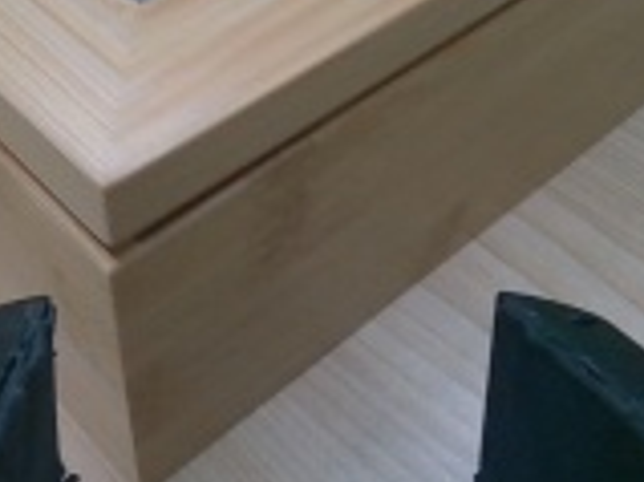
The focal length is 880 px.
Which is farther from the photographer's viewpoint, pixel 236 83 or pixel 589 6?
pixel 589 6

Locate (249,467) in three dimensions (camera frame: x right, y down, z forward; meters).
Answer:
(-0.015, 0.045, 0.172)

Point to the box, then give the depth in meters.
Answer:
(212, 236), 0.122 meters

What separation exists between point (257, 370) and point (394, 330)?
4.1 centimetres

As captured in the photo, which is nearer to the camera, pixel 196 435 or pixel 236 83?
pixel 236 83

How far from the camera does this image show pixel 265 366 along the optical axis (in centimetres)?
16.8

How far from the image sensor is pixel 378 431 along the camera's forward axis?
0.593ft

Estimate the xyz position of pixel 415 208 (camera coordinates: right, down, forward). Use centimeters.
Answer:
(1.7, -0.6, 17.3)

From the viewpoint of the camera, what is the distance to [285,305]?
156mm

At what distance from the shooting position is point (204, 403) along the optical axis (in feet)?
0.52

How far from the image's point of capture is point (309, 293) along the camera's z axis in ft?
0.53

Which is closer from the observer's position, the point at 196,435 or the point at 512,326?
the point at 512,326

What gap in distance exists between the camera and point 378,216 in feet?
0.53

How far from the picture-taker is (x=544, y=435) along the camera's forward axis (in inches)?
3.62

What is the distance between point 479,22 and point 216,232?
5.6cm

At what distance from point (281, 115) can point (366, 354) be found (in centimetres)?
8.7

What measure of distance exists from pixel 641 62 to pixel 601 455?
6.39 inches

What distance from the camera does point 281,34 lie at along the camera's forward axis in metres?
0.12
